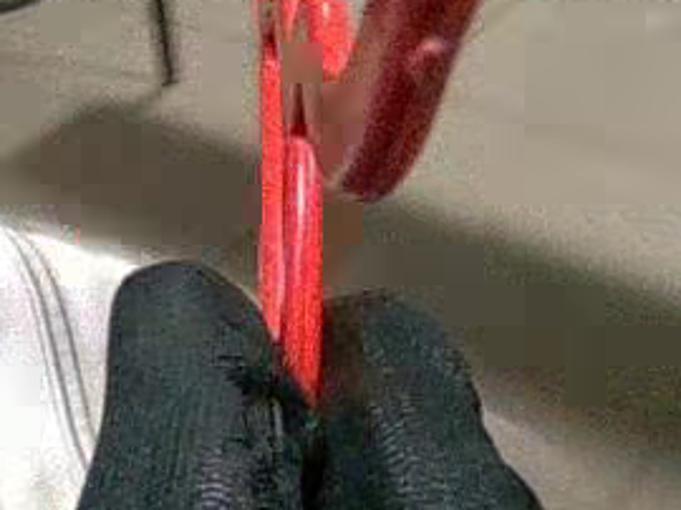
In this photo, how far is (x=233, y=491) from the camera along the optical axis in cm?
6.2

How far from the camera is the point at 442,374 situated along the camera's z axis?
7.9cm

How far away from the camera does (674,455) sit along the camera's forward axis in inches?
38.72

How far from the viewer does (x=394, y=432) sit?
7.0 cm

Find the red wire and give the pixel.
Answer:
[276, 119]

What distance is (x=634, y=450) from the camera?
0.988 m
